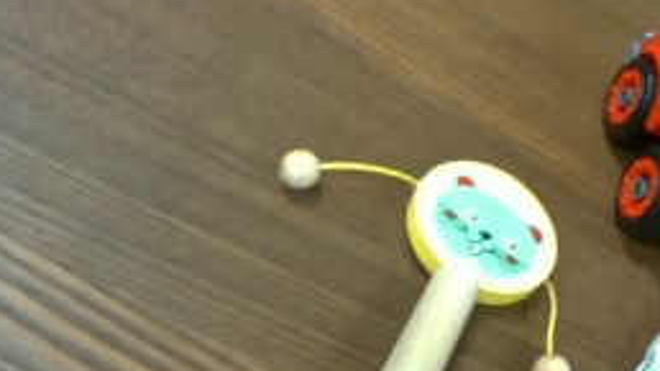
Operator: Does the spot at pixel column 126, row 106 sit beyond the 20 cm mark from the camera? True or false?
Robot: True
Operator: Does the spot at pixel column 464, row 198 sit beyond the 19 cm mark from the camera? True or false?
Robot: True
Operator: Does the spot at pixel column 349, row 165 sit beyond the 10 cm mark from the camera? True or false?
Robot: True
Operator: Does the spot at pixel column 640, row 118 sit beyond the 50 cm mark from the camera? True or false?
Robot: False
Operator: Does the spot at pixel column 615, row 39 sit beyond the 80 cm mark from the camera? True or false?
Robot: False
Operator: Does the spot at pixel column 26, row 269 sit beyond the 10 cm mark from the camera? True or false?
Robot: True
